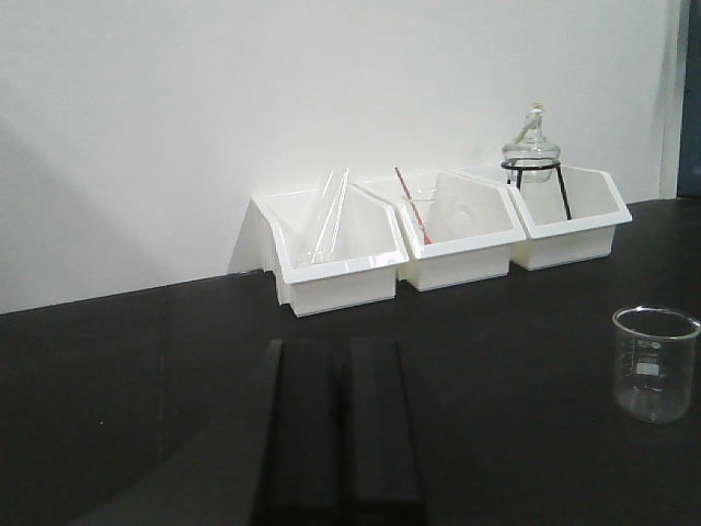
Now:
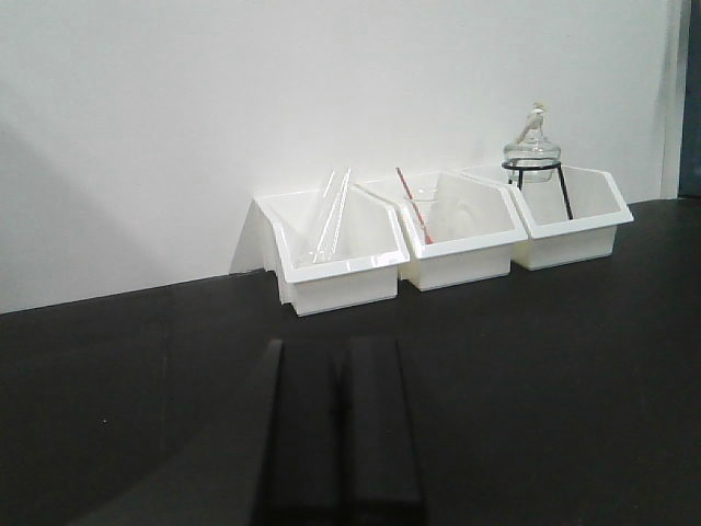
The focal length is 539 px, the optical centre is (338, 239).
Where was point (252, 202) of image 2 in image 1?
[250, 202]
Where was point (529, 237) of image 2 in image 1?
[528, 237]
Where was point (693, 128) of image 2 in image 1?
[692, 128]
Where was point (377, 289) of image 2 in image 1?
[376, 290]
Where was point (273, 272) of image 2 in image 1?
[271, 272]
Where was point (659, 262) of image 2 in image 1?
[658, 262]
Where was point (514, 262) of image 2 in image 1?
[513, 262]
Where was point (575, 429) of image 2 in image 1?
[574, 430]
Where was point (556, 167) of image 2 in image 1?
[555, 166]
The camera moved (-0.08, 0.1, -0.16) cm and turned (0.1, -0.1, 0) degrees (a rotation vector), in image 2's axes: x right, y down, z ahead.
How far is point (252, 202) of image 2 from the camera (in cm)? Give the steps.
Match in image 1: (250, 202)
Lens distortion: small
With the camera's turn undone = (250, 202) rotated by (-0.1, 0.1, 0) degrees = (251, 203)
Parallax in x = 251 - 252 = -1 px, too small to triangulate
Depth ≈ 80.8 cm
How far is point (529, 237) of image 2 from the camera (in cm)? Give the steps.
Match in image 1: (528, 237)
Lens distortion: small
With the camera's turn undone = (528, 237) rotated by (-0.1, 0.1, 0) degrees = (529, 238)
Parallax in y = 238 - 237 = 1 px, too small to triangulate
Depth ≈ 68.7 cm
